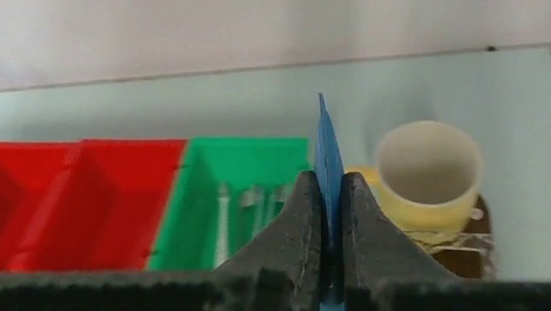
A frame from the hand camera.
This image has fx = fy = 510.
**Let me check the distance from the surface at (369, 269) to the surface at (188, 157). Don't use digits.**
forty-three centimetres

**Is the surface at (316, 187) further away from the camera than the surface at (169, 219)? Reply YES or NO.**
NO

**Check whether the surface at (191, 104) lies at a greater depth than the surface at (369, 269). Reply YES or NO.**
YES

**Is the surface at (188, 157) nearer the camera than the surface at (151, 79) is? Reply YES or NO.**
YES

**Please give distance of the surface at (169, 219) from the surface at (151, 79). Don't use digits.**
thirty-one centimetres

**In this picture, how far from the camera is the surface at (56, 53)? Don't use digits.**
seventy-one centimetres

**How much distance lies between the surface at (191, 104) and the surface at (56, 53), point to point? Don't use digits.**
twenty-one centimetres

